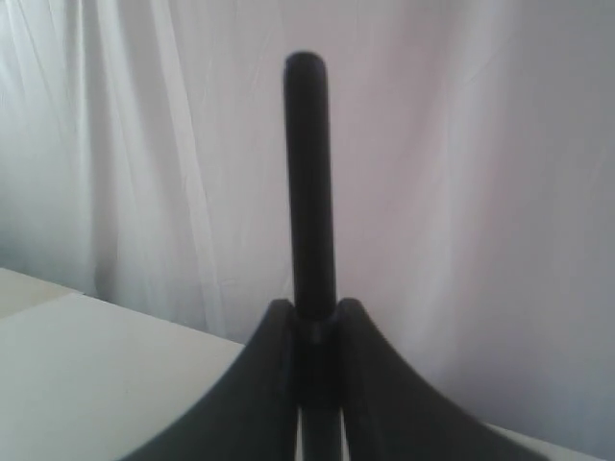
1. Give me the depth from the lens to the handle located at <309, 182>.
96 millimeters.
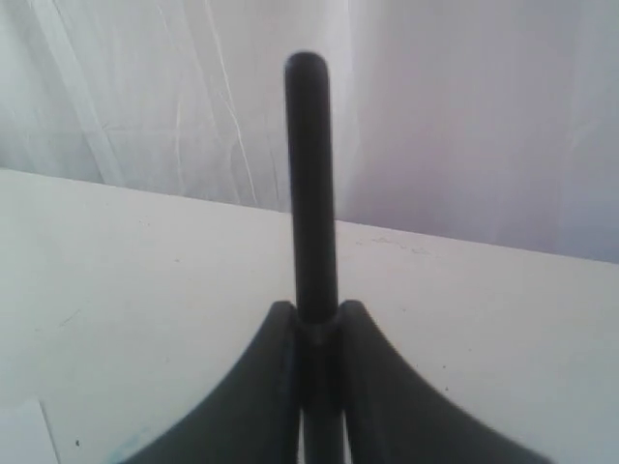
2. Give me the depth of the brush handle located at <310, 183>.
97 millimeters.
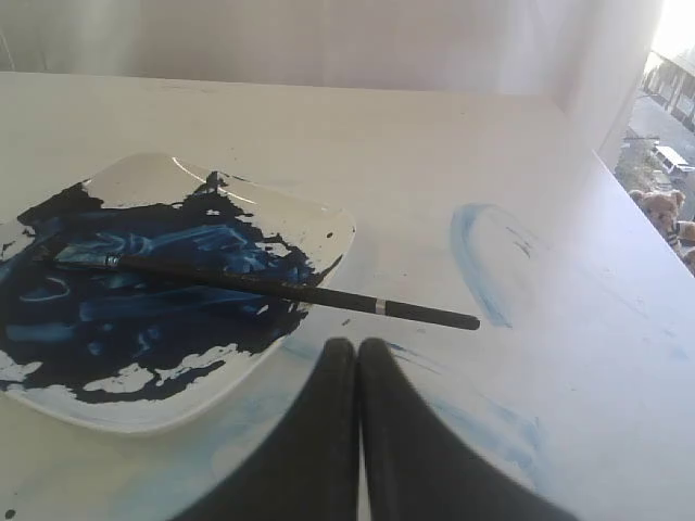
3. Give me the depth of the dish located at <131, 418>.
271 millimeters.
